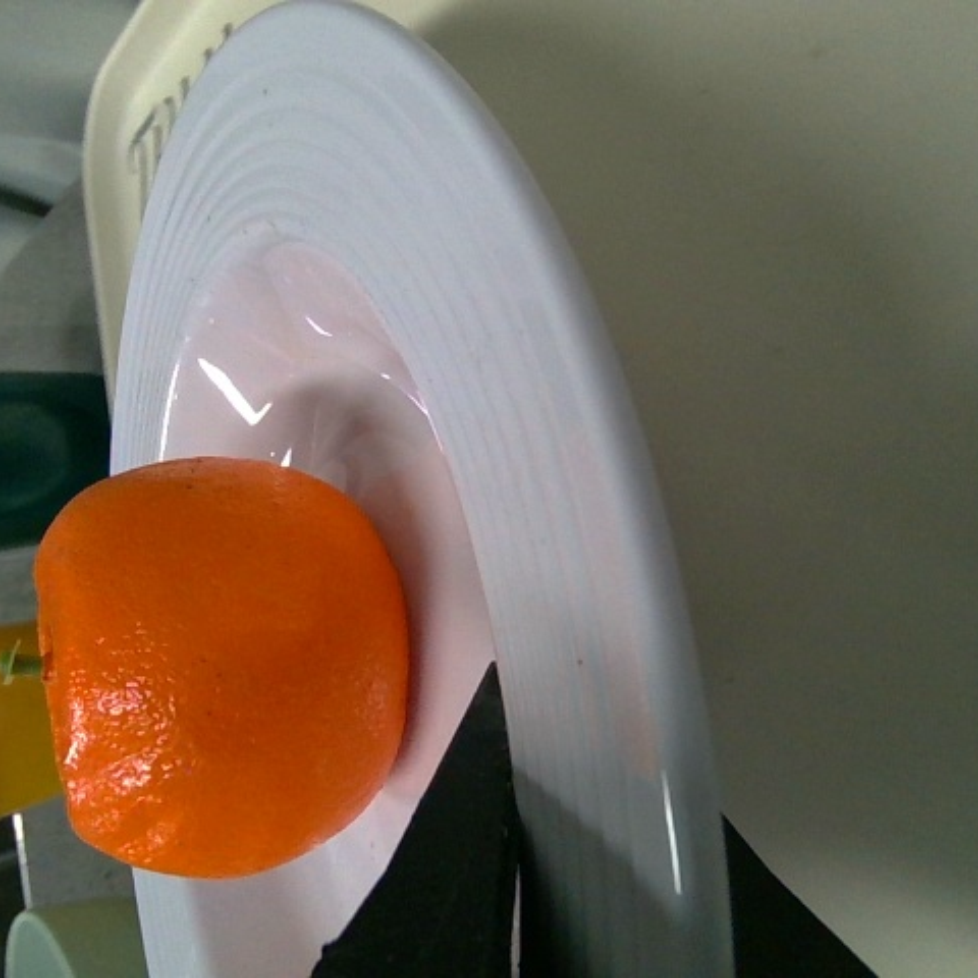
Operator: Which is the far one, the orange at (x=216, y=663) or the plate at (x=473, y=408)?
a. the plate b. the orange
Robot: b.
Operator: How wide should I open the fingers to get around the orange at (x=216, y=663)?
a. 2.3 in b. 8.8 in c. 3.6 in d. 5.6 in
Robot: a.
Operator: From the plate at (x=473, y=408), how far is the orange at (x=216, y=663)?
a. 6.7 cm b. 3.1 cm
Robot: a.
